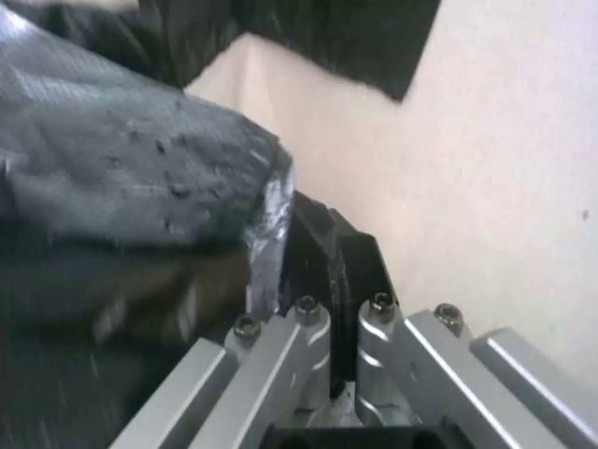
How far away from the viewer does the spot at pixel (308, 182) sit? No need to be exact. 0.42 meters
